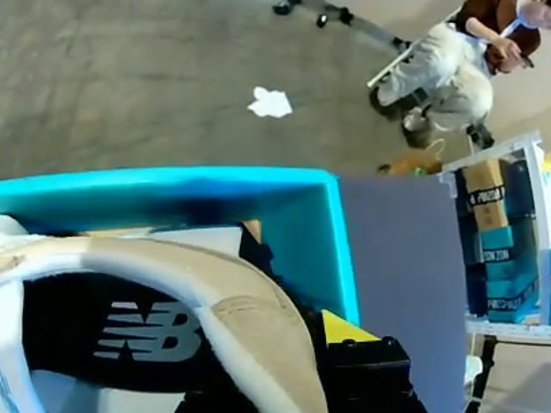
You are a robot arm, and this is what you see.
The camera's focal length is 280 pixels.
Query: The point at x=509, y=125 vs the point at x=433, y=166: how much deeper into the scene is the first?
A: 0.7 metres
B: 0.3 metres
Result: B
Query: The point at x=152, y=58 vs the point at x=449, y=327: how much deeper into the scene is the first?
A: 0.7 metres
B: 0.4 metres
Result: A
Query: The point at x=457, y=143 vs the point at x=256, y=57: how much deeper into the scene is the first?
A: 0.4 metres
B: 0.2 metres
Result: A
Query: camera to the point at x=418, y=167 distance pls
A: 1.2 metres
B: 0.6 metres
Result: A
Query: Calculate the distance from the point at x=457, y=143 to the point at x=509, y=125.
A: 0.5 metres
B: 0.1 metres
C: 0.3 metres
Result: A
